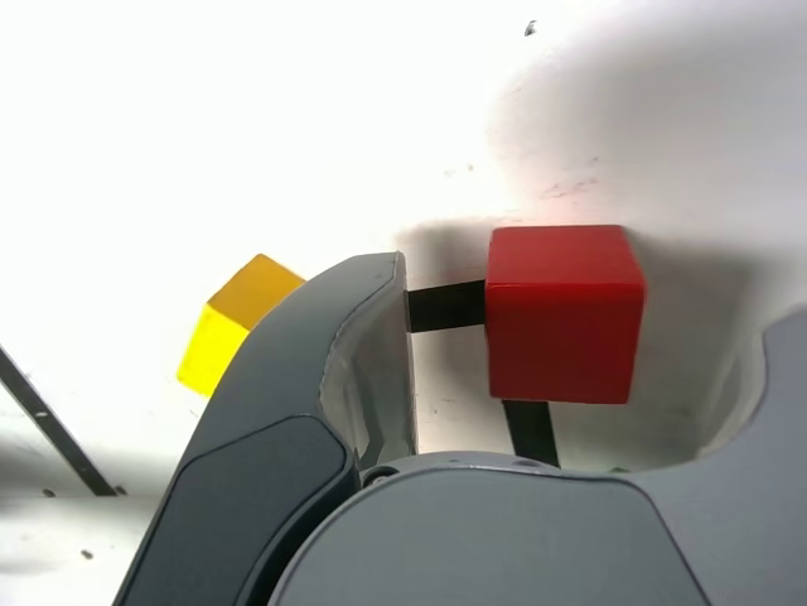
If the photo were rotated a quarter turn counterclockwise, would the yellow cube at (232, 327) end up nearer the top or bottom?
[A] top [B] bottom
[B]
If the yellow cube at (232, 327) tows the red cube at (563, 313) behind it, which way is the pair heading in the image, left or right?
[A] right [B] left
[B]
